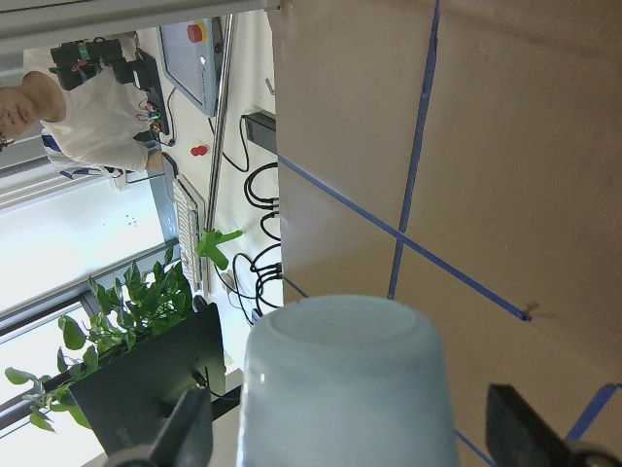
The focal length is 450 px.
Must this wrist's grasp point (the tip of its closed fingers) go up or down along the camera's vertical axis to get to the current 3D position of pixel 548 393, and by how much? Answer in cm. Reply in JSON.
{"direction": "down", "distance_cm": 9.8}

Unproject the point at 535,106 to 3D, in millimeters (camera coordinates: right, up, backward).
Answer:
(167, 95, -339)

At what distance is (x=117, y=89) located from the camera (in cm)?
136.3

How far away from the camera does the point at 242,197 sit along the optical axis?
0.976 meters

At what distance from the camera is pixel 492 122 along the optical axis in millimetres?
372

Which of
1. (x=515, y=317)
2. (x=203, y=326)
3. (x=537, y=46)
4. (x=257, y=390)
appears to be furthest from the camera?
(x=203, y=326)

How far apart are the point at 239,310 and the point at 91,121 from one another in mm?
738

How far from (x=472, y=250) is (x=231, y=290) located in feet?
2.759

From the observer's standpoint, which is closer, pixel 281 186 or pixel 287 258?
pixel 281 186

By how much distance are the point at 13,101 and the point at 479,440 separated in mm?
1359

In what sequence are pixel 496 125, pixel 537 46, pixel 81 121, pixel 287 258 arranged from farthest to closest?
pixel 81 121 → pixel 287 258 → pixel 496 125 → pixel 537 46

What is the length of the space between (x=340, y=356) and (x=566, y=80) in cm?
29.6

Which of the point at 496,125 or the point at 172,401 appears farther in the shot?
the point at 172,401

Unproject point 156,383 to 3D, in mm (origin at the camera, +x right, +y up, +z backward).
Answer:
(-334, -321, -967)

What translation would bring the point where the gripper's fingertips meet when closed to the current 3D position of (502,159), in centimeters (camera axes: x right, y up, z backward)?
(14.7, 12.0, -21.7)

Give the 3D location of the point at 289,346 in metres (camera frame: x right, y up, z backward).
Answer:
(-0.006, -0.030, -0.121)

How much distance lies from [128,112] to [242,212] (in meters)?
0.690

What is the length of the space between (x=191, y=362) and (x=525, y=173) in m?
0.854

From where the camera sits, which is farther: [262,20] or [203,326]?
[203,326]

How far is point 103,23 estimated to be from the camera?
396 millimetres

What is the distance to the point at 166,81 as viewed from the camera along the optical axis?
104.9 cm

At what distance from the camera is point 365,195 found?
1.756 ft

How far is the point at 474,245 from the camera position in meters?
0.437

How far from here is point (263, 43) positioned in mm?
691

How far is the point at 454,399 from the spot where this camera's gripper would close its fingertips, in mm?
458

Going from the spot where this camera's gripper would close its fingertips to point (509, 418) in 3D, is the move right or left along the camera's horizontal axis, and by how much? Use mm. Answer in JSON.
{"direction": "right", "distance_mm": 44}

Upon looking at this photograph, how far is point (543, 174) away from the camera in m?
0.356
